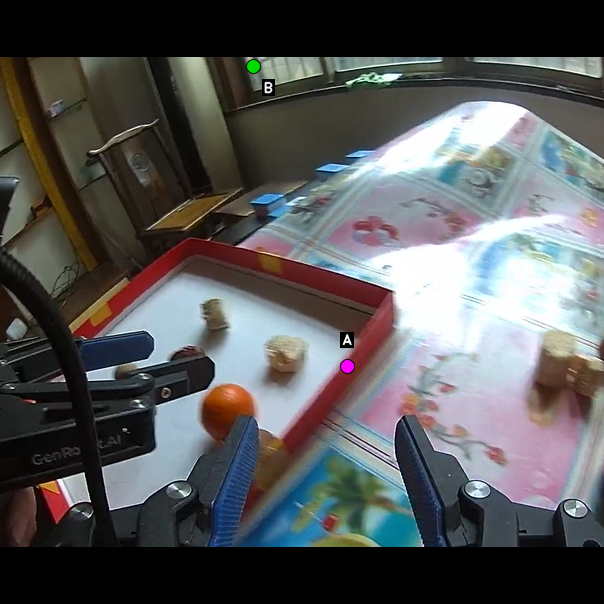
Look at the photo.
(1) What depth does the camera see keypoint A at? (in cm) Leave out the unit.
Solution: 19.7
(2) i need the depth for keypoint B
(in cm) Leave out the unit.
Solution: 178.8
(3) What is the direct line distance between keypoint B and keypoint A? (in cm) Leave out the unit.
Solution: 224.6
